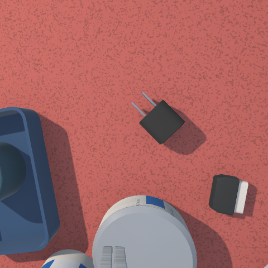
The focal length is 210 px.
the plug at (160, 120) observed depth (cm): 17.9
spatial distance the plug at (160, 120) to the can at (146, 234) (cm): 9.2
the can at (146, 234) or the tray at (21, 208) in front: can
